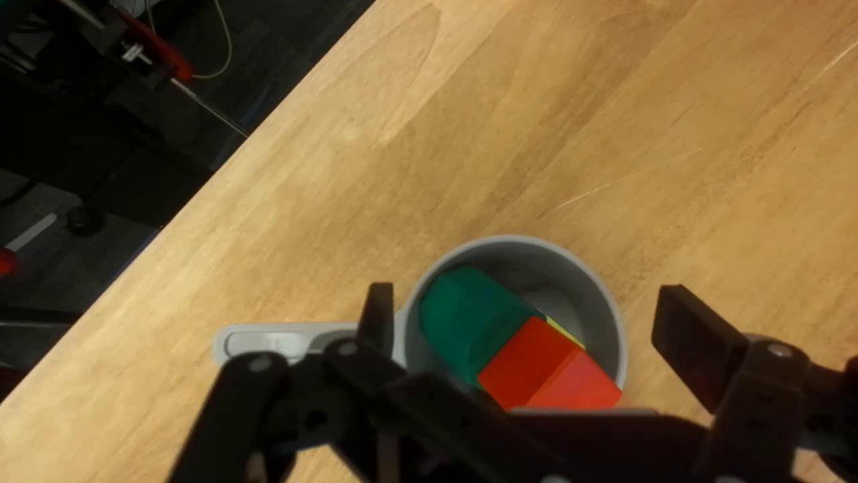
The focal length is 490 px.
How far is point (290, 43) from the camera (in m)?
1.162
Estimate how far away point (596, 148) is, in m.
0.256
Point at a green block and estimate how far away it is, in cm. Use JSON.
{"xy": [474, 312], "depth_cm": 17.9}
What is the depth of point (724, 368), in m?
0.124
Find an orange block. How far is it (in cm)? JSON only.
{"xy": [540, 373], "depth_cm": 15.8}
